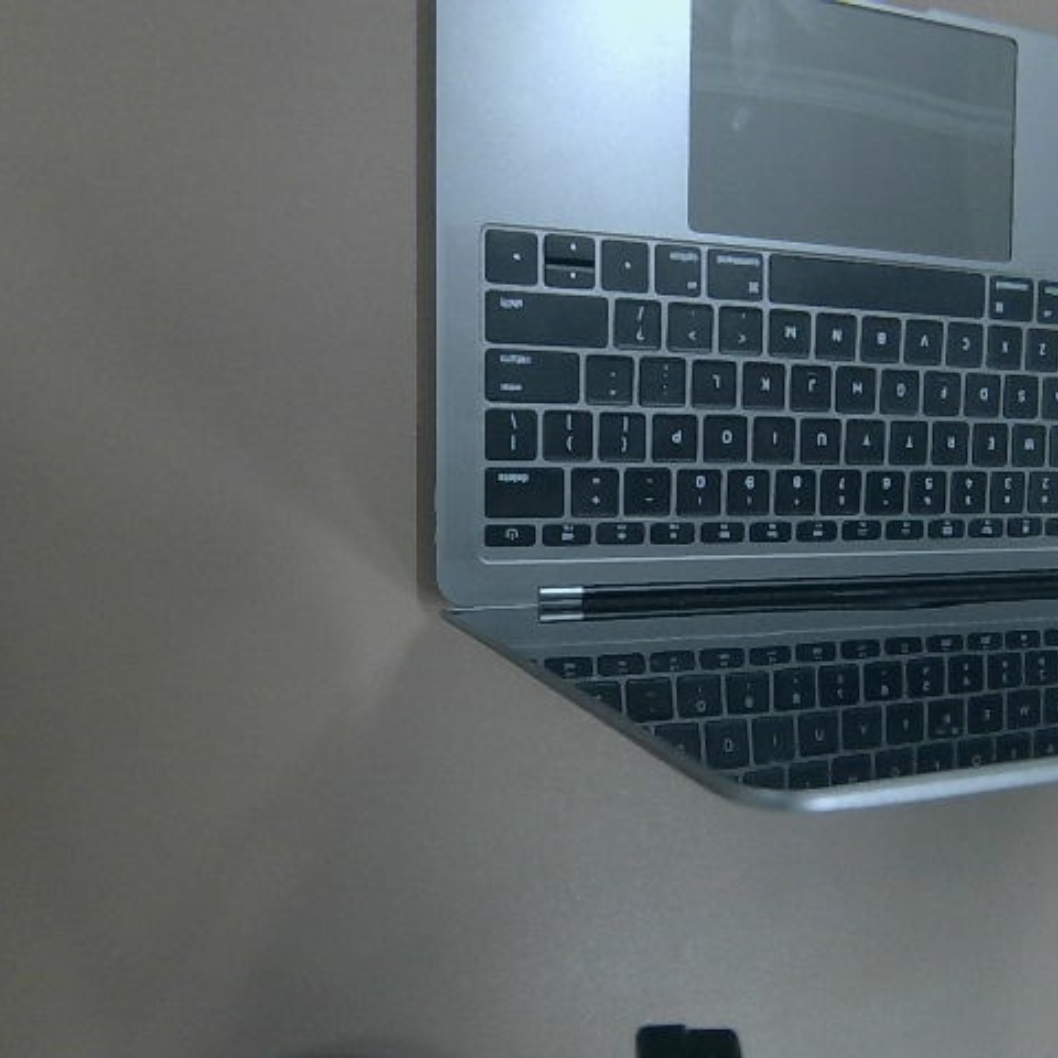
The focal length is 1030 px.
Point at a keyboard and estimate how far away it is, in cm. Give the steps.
Pixel: (691, 395)
Edges: (800, 550), (813, 257)
Apparent span = √((813 − 800)² + (550 − 257)²) = 293 px
Physical span ≈ 10.4 cm
Distance = focal length × physical span ÷ apparent span = 1030 × 10.4 ÷ 293 = 36.6 cm
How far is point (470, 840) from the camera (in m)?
0.341
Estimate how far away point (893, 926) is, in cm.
40.7
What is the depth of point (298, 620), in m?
0.316
